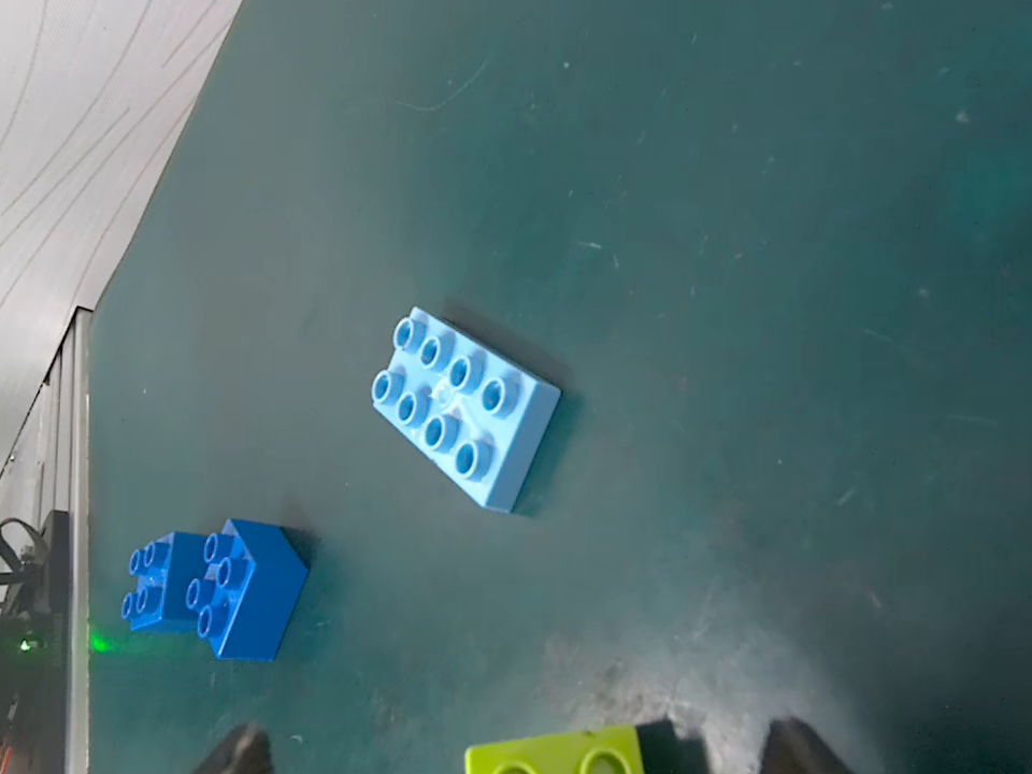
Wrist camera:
The blue brick @ <471, 409> measures 3 cm across.
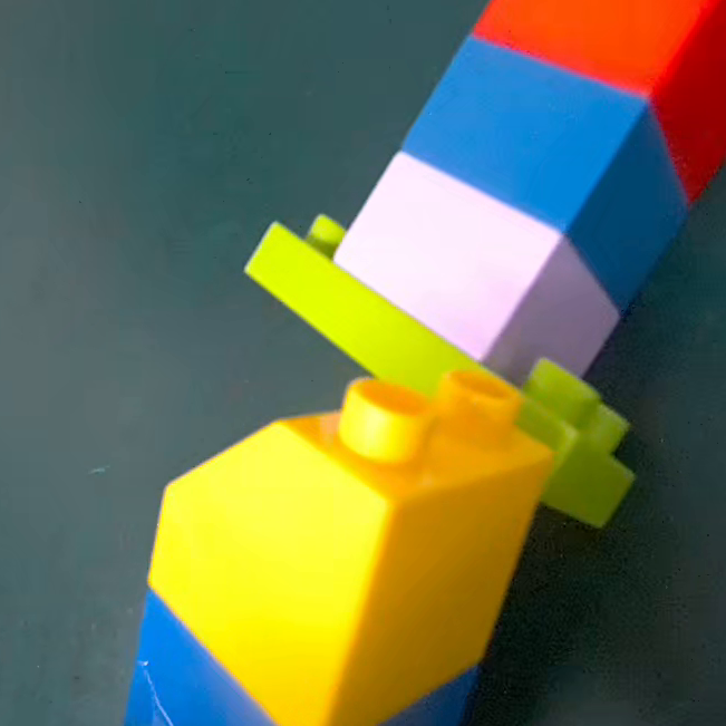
The yellow brick @ <338, 539> measures 4 cm across.
